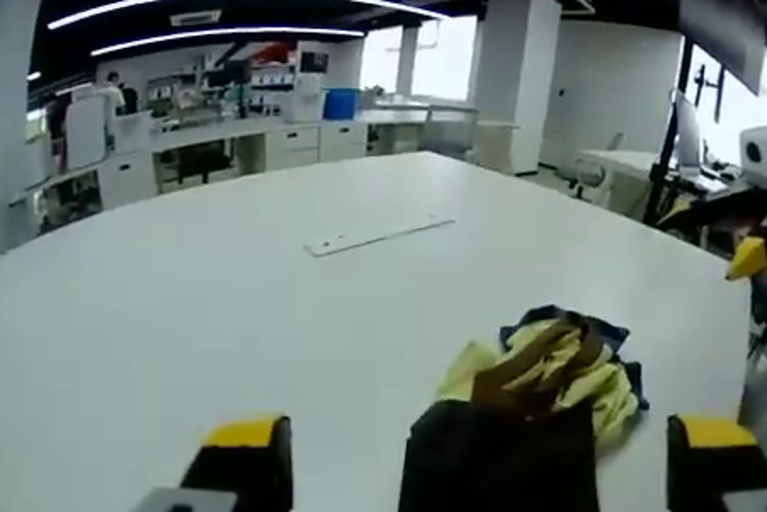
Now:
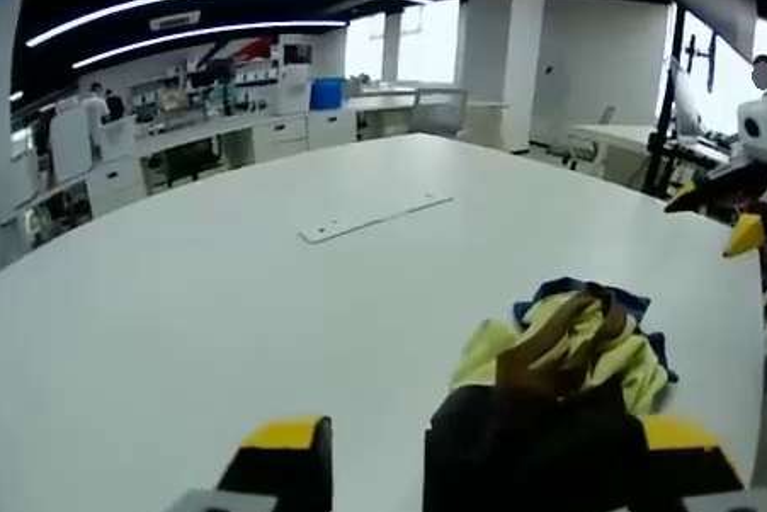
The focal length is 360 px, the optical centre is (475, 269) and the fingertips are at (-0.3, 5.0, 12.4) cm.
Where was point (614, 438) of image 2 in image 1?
[580, 456]
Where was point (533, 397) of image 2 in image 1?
[504, 414]
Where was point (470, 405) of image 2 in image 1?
[447, 418]
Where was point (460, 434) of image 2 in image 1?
[436, 444]
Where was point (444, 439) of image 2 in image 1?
[422, 447]
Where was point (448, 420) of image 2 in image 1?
[426, 430]
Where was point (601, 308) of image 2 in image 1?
[579, 337]
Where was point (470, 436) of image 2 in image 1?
[445, 446]
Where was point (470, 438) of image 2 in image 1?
[445, 447]
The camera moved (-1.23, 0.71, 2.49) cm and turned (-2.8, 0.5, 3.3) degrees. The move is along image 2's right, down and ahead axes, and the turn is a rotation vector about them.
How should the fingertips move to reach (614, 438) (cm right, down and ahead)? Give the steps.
Match in image 1: (580, 456)
Lens distortion: too large to triangulate
Depth by eye ≈ 20.5 cm
Right of the camera ≈ 9.2 cm
Down from the camera ≈ 11.1 cm
Offset = (right, down, depth) - fingertips = (9.2, 11.1, 20.5) - (-0.3, 5.0, 12.4) = (9.5, 6.1, 8.1) cm
If I closed now, would that point be between the fingertips? no
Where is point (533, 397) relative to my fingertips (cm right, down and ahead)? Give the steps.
Match in image 1: (504, 414)
Lens distortion: small
Without the rotation = (504, 414) rotated by (2.8, -0.5, -3.3) degrees = (508, 392)
Parallax in x = 508 - 533 = -25 px
Pixels from centre = 508 - 475 = 33 px
Depth = (focal length × move right - pixels from centre × move ahead) / parallax = (360 × (-1.23) - 33 × 2.49) / (-25) = (-442.8 - 82.17) / (-25) = -524.97 / (-25) = 21.0 cm
Right of the camera ≈ 3.6 cm
Down from the camera ≈ 7.9 cm
Offset = (right, down, depth) - fingertips = (3.6, 7.9, 21.0) - (-0.3, 5.0, 12.4) = (3.9, 2.9, 8.6) cm
If I closed now, would that point be between the fingertips? no
